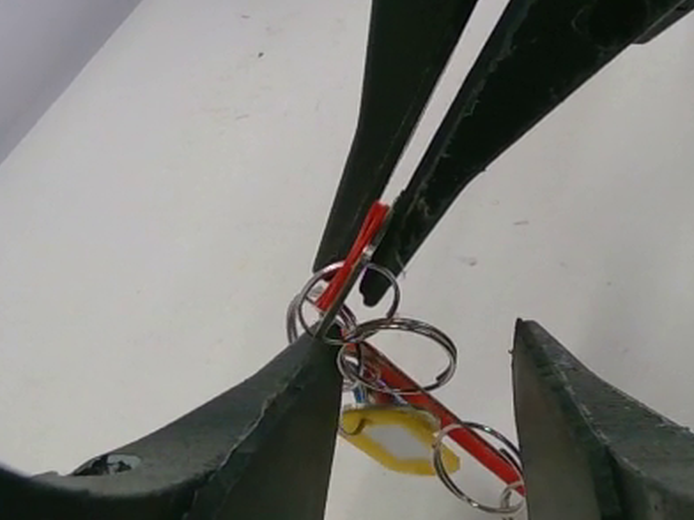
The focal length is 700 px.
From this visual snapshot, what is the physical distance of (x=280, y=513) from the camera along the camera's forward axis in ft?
0.282

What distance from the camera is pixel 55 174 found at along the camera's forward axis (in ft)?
1.951

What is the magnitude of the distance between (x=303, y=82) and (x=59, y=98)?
0.322m

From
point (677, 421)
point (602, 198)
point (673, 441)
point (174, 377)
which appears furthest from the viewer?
point (174, 377)

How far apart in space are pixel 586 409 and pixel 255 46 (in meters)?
0.523

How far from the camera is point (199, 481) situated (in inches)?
2.58

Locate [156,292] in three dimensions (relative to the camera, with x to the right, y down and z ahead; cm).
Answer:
(-11.2, 1.9, 42.8)

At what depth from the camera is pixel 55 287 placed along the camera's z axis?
487 millimetres

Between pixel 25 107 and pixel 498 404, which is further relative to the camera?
pixel 25 107

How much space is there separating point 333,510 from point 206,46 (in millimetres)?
451

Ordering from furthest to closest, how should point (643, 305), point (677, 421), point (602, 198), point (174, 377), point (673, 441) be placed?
point (174, 377) > point (602, 198) > point (643, 305) > point (677, 421) > point (673, 441)

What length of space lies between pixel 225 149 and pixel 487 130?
398 mm

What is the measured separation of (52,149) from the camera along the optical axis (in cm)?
63.2

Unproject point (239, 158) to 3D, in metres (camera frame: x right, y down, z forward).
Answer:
(-0.070, -0.068, 0.475)

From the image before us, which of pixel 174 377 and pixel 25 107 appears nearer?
pixel 174 377

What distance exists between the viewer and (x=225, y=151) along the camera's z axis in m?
0.489

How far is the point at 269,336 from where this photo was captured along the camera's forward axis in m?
0.359

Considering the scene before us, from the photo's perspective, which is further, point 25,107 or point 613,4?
point 25,107

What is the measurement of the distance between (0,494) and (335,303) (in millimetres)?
91

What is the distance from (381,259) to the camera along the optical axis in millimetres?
132

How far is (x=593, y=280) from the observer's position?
0.929ft

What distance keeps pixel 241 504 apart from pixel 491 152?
7.0 centimetres

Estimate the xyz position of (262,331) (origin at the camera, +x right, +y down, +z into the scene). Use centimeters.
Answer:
(-4.2, 3.7, 36.4)
